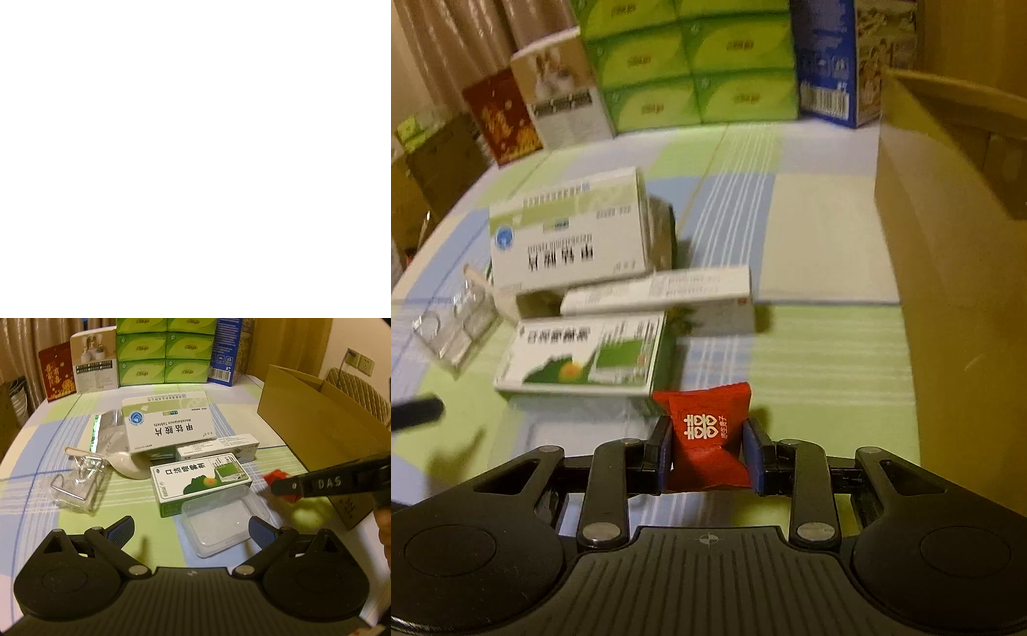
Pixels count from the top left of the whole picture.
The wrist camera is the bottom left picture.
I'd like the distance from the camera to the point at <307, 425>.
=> 26.6 cm.
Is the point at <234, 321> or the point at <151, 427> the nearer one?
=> The point at <151, 427>.
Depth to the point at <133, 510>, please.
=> 20.7 cm.
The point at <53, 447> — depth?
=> 26.5 cm.
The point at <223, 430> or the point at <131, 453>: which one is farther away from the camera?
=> The point at <223, 430>.
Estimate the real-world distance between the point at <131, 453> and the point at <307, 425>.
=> 28.7 cm.
